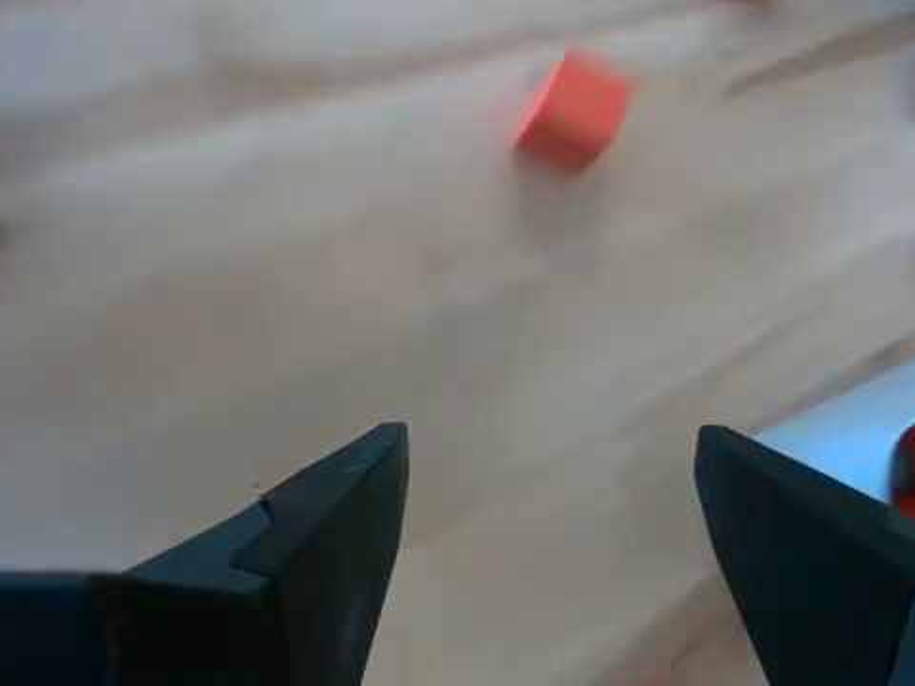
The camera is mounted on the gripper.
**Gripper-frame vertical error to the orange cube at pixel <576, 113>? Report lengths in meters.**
Up by 0.059 m

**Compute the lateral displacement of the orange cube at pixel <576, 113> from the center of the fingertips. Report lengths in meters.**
Right by 0.014 m

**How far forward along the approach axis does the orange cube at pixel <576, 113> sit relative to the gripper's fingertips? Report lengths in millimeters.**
140 mm

